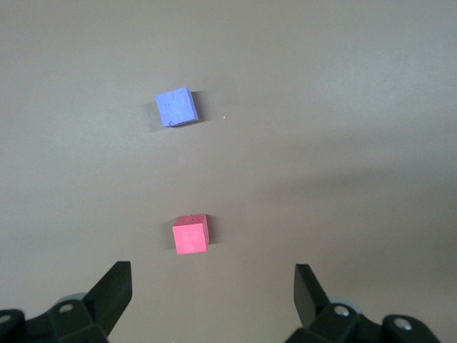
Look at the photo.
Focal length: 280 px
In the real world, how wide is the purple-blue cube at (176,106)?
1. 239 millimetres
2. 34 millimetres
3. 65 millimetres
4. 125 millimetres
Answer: 3
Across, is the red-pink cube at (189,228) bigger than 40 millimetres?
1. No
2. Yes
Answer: 2
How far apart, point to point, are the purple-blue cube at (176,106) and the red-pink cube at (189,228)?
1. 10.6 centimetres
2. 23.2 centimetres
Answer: 2
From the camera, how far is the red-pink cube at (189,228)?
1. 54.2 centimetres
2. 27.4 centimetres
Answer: 1
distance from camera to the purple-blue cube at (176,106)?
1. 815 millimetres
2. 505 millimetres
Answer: 2
